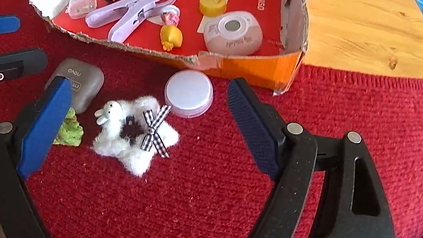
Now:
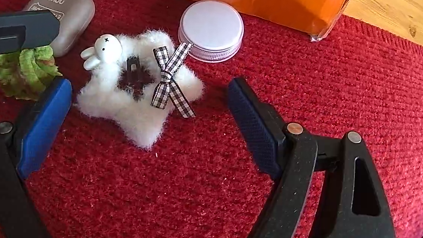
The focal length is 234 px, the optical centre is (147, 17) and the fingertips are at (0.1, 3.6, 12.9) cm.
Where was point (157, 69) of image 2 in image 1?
[145, 125]
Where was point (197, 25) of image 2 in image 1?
[177, 90]
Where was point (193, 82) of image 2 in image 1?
[171, 133]
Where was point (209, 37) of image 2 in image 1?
[185, 100]
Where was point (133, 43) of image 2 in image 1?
[130, 106]
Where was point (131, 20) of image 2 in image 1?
[130, 86]
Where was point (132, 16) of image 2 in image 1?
[130, 82]
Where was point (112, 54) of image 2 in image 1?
[115, 115]
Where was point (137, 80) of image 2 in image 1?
[132, 132]
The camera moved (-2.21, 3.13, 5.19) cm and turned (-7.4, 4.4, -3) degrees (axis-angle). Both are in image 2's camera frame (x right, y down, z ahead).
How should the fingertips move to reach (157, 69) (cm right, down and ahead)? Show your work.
In image 1: (145, 125)
Lens distortion: small
Without the rotation = (145, 125) rotated by (7.4, -4.4, 3) degrees = (123, 90)
Shift in x = 123 - 157 = -34 px
Pixels from centre = 123 - 147 = -24 px
Depth = (focal length * move right - pixels from centre * move ahead) / shift = (234 * (-2.21) - (-24) * 5.19) / (-34) = (-517.14 - (-124.56)) / (-34) = -392.58 / (-34) = 11.5 cm
Right of the camera = (x - centre x) * depth / focal length = (157 - 147) * 11.5 / 234 = 0.5 cm
Down from the camera = (y - centre y) * depth / focal length = (69 - 17) * 11.5 / 234 = 2.6 cm
From the fingertips = (right, down, depth) - fingertips = (0.5, 2.6, 11.5) - (0.1, 3.6, 12.9) = (0.4, -1.0, -1.4) cm
If I closed now, would that point be between the fingertips? maybe
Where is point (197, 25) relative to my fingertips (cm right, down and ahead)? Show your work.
In image 1: (177, 90)
Lens distortion: small
Without the rotation = (177, 90) rotated by (7.4, -4.4, 3) degrees = (155, 59)
Shift in x = 155 - 197 = -42 px
Pixels from centre = 155 - 147 = 8 px
Depth = (focal length * move right - pixels from centre * move ahead) / shift = (234 * (-2.21) - 8 * 5.19) / (-42) = (-517.14 - 41.52) / (-42) = -558.66 / (-42) = 13.3 cm
Right of the camera = (x - centre x) * depth / focal length = (197 - 147) * 13.3 / 234 = 2.8 cm
Down from the camera = (y - centre y) * depth / focal length = (25 - 17) * 13.3 / 234 = 0.5 cm
From the fingertips = (right, down, depth) - fingertips = (2.8, 0.5, 13.3) - (0.1, 3.6, 12.9) = (2.7, -3.1, 0.4) cm
If I closed now, would that point be between the fingertips? no
